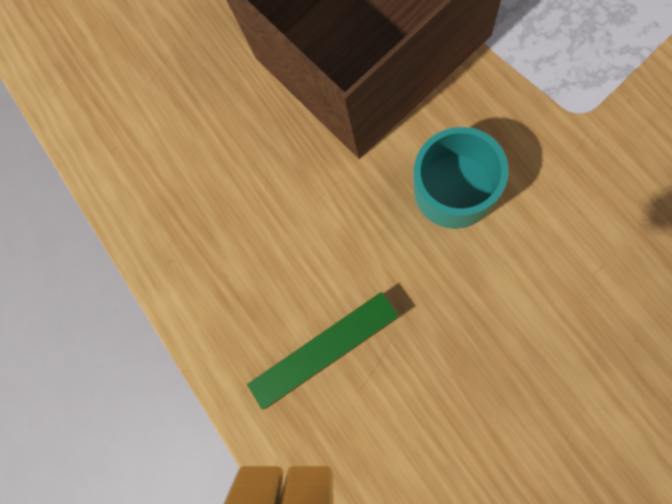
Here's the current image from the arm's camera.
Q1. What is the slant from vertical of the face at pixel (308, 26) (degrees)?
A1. 90 deg

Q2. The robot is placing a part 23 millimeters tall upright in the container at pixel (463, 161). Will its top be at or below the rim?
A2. Yes

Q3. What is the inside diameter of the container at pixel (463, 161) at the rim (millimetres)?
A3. 51 millimeters

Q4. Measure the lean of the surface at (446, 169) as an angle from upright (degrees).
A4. 90 deg

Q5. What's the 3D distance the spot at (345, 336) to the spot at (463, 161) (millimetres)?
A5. 152 millimeters

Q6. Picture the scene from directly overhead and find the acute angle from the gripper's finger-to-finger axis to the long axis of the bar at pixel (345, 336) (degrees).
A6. 34 deg

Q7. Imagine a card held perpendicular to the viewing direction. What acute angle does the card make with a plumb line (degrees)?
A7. 77 deg

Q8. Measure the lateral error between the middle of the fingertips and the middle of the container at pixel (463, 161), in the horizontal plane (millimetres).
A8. 167 millimeters

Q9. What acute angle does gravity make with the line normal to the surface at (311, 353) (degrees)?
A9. 0 deg

